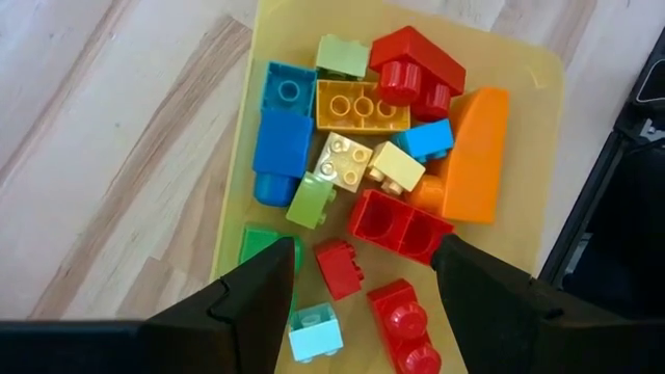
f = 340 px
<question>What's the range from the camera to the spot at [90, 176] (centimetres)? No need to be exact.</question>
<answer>22 cm</answer>
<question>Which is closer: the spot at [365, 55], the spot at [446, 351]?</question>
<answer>The spot at [365, 55]</answer>
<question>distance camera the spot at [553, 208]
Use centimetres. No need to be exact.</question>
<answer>28 cm</answer>
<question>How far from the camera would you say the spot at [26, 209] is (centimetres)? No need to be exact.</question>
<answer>21 cm</answer>
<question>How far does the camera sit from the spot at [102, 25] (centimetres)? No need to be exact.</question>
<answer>22 cm</answer>
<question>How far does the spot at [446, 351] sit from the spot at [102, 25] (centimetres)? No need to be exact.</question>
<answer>34 cm</answer>
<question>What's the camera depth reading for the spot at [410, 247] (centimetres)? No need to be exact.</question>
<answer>22 cm</answer>
